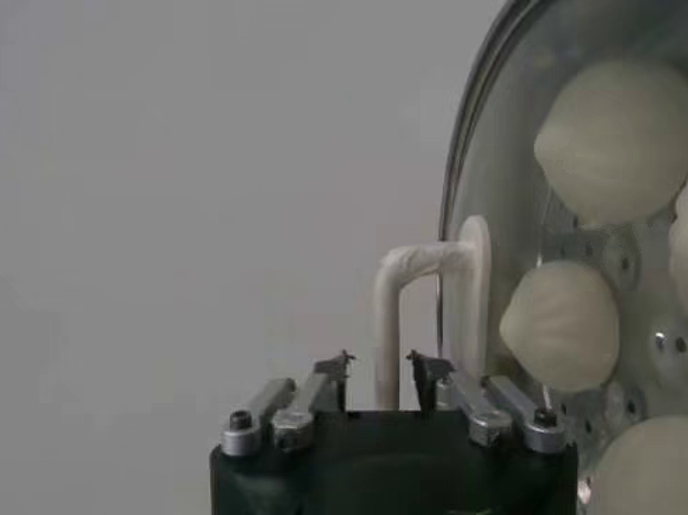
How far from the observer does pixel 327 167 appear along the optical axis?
1.653 feet

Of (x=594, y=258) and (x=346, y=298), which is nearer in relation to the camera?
(x=594, y=258)

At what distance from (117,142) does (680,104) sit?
0.487m

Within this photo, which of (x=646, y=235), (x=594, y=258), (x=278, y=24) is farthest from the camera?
(x=278, y=24)

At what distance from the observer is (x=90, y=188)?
0.490 m

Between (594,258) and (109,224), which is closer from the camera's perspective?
(594,258)

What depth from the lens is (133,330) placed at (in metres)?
0.505

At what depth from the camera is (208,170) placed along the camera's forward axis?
1.629 feet

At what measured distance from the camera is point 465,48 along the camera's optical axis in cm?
50.4

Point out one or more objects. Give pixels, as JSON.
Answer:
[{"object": "baozi", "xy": [618, 139]}]

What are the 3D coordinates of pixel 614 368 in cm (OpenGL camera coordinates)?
(14.0, -5.8, -23.4)

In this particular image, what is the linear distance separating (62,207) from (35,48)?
16.3 cm

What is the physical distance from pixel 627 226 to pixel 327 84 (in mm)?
355

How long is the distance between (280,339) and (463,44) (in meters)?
0.385

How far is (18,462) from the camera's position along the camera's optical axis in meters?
0.505

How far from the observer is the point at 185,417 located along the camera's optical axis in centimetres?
51.8

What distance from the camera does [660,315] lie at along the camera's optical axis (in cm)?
20.5

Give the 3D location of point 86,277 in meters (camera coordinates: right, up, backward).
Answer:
(-0.276, -0.022, -0.496)
